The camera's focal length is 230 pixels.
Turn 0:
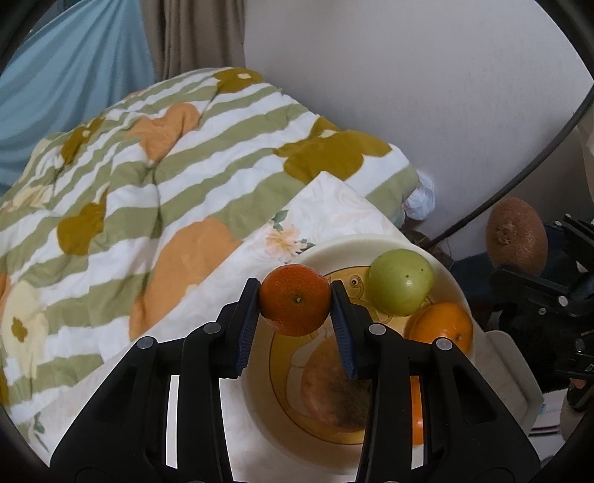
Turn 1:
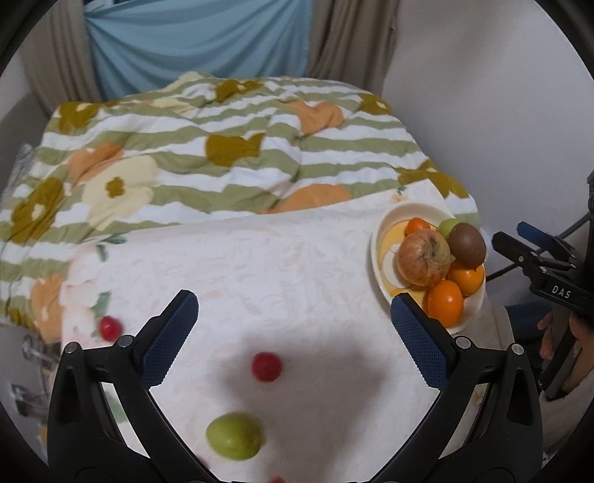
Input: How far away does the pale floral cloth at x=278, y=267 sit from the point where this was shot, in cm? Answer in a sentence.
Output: The distance from the camera to the pale floral cloth at x=278, y=267 comes out to 27.6 cm.
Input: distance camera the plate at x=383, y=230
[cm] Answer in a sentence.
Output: From where the picture was taken, the plate at x=383, y=230 is about 29.8 cm away.
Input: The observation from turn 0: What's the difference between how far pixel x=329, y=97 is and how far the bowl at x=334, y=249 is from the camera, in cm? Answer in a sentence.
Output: The depth offset of pixel x=329, y=97 relative to the bowl at x=334, y=249 is 55.9 cm.
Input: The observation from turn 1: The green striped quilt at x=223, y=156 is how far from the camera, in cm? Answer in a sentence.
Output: The green striped quilt at x=223, y=156 has a depth from the camera of 60.1 cm.
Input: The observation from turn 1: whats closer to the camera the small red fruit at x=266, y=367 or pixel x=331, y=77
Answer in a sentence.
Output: Comparing the small red fruit at x=266, y=367 with pixel x=331, y=77, the nearer to the camera is the small red fruit at x=266, y=367.
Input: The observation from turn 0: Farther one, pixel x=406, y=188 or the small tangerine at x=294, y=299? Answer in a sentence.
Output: Of pixel x=406, y=188 and the small tangerine at x=294, y=299, the more distant from the viewpoint is pixel x=406, y=188.
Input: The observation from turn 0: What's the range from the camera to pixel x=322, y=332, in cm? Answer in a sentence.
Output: From where the picture was taken, pixel x=322, y=332 is about 16.8 cm away.
